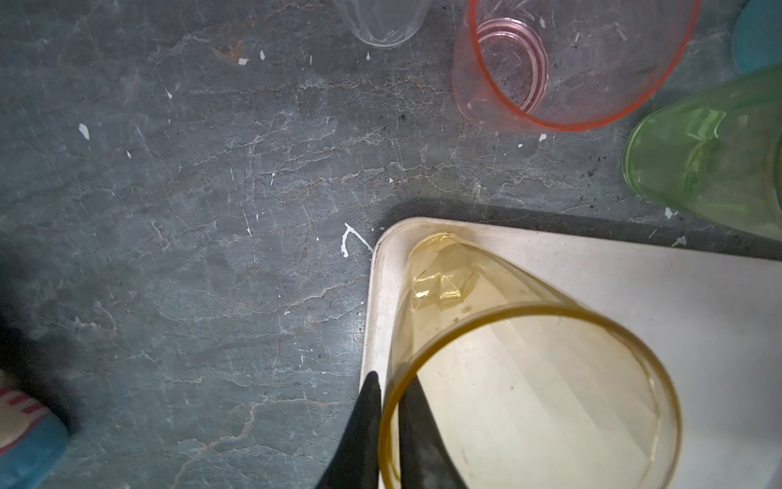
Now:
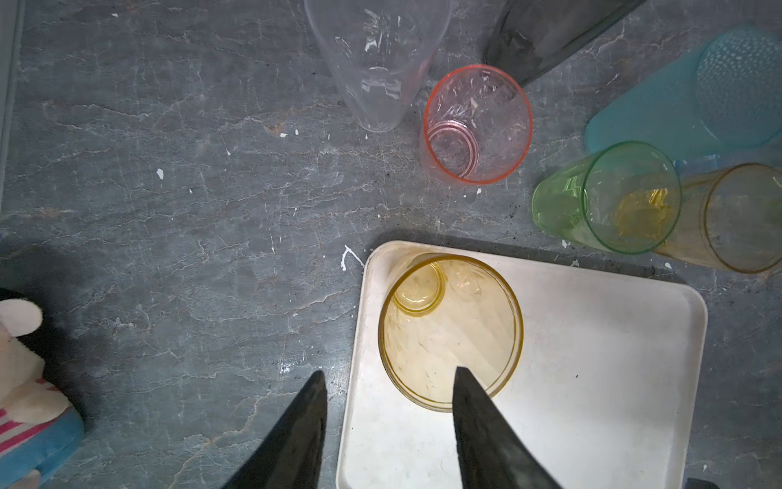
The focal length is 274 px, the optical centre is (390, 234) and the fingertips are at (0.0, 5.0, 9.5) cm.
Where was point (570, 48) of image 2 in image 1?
out of view
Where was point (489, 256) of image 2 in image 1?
[552, 235]
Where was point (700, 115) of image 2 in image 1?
out of view
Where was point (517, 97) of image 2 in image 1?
out of view
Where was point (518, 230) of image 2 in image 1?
[599, 194]
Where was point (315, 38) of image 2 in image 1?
out of view
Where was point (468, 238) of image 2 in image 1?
[521, 209]
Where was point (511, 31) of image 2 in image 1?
out of view
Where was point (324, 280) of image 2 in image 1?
[320, 269]
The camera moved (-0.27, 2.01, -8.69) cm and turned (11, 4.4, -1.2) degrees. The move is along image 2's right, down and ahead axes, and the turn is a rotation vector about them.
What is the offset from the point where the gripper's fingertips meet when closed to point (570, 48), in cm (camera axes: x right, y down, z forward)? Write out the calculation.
Same point in image 1: out of view, so can't triangulate
Depth: about 21.2 cm
Right of the camera: about 14.0 cm
Down from the camera: about -13.5 cm
Offset = (right, down, depth) - fingertips = (14.0, -13.5, 21.2) - (0.0, 5.0, 9.5) = (14.0, -18.5, 11.7) cm
Would the fingertips close on that exact spot? no
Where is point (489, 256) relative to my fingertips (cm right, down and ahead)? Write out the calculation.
Same point in image 1: (552, 235)
Lens distortion: small
Without the rotation = (552, 235) rotated by (-11, -4.4, 1.2) degrees = (527, 290)
Parallax in x = 527 - 489 = 38 px
Pixels from centre = 527 - 390 = 137 px
Depth = (focal length * move right - pixels from centre * move ahead) / parallax = (274 * (-0.27) - 137 * (-8.69)) / 38 = (-73.98 - (-1190.53)) / 38 = 1116.55 / 38 = 29.4 cm
Right of the camera: about 10.7 cm
Down from the camera: about 2.2 cm
Offset = (right, down, depth) - fingertips = (10.7, 2.2, 29.4) - (0.0, 5.0, 9.5) = (10.7, -2.8, 19.9) cm
Would the fingertips close on that exact spot? no
